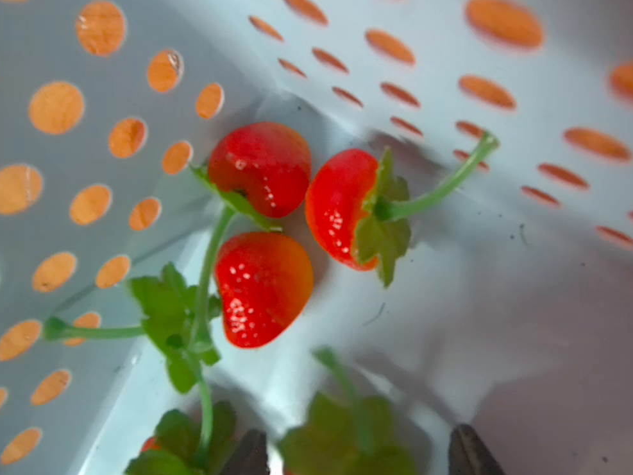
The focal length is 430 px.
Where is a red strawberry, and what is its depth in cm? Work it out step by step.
Location: (264, 269)
Edge pixels: (219, 296), (313, 279)
Size in pixels = sqrt((313 - 219)^2 + (296 - 279)^2) = 96 px
True size: about 2.2 cm
Distance = focal length * true size / size in pixels = 430 * 2.2 / 96 = 9.9 cm
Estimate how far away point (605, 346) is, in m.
0.099
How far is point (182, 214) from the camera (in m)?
0.115
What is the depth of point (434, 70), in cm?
6.3
